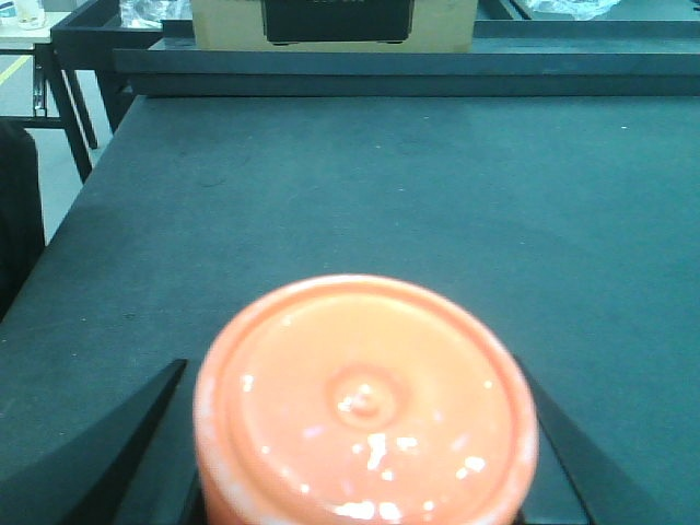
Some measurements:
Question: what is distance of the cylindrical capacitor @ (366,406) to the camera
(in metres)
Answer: 0.087

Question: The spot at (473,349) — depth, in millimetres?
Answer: 98

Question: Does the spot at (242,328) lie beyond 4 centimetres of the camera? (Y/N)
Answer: Y

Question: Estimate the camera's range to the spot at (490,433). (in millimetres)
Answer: 86

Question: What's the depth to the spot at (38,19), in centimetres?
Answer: 122.3

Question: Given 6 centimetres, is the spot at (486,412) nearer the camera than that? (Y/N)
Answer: N

